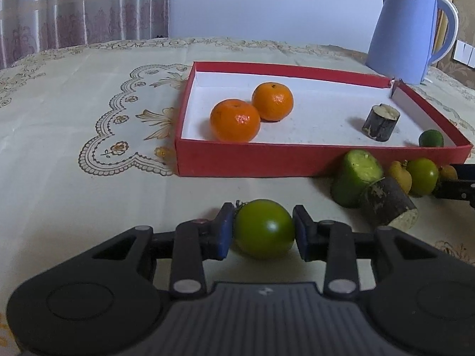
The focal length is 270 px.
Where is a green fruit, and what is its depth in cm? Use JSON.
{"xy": [263, 228], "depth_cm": 12.5}
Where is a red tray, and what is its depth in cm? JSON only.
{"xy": [318, 125], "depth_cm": 28.6}
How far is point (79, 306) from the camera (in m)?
0.044
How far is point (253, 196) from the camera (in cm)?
18.8
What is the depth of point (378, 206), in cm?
16.2
